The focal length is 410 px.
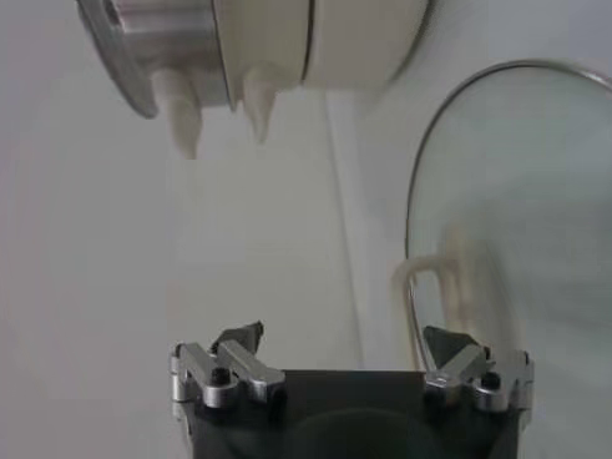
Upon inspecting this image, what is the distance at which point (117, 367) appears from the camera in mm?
607

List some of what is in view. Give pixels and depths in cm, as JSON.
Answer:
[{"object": "cover", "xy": [564, 250], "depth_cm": 20.0}]

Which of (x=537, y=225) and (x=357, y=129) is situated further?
(x=357, y=129)

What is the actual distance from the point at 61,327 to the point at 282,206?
0.360 meters

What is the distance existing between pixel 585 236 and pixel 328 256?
0.464m

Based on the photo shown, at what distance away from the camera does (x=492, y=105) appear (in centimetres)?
23.4

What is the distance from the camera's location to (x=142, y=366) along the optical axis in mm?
610

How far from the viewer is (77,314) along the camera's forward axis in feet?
1.979

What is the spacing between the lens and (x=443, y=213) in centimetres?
31.2

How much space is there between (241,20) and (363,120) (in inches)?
9.33

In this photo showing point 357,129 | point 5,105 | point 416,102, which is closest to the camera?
point 416,102

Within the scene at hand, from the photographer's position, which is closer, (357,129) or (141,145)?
(357,129)

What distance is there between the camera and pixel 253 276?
0.628 m

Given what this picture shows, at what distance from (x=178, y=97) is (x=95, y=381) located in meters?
0.492

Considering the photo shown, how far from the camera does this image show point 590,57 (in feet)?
0.555

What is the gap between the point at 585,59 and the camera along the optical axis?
0.564ft

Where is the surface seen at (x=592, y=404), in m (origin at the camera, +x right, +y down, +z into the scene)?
(0.145, 0.088, 0.197)

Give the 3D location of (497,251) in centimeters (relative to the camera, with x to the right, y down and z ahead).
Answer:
(12.2, 1.4, 25.4)
